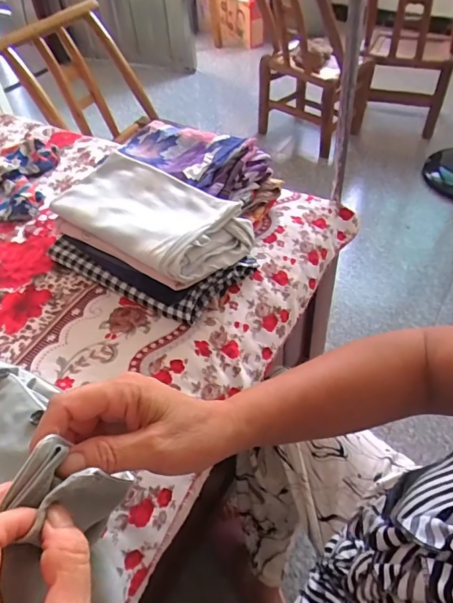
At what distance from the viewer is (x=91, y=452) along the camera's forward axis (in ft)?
0.797

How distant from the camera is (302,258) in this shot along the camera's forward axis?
66.2cm

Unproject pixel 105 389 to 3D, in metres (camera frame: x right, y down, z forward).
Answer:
(-0.069, 0.050, 0.249)

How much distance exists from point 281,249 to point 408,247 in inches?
31.64

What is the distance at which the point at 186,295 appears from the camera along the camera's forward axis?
571 millimetres

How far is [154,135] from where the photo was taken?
769 millimetres

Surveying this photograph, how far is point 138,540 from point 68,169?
71.2 centimetres

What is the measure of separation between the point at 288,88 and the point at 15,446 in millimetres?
1675

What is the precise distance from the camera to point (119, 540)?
1.406 ft

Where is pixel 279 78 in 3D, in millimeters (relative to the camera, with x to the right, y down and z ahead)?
(195, -823, 1610)

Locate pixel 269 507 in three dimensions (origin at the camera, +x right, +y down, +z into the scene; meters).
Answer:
(0.067, 0.322, 0.679)

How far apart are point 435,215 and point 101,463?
140.0 centimetres

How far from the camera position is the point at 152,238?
21.61 inches

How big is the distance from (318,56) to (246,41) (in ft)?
3.185

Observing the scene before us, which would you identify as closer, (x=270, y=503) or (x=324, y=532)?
(x=324, y=532)

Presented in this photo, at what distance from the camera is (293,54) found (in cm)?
148.5

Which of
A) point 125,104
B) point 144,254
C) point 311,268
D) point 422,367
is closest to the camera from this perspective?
point 422,367

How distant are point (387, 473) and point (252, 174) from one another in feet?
1.528

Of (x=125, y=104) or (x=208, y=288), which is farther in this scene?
(x=125, y=104)

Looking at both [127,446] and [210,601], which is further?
[210,601]

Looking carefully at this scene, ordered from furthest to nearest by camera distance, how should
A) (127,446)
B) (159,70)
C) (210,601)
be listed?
(159,70) > (210,601) > (127,446)

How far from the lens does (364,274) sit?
4.113 feet

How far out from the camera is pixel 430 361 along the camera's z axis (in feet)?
1.175
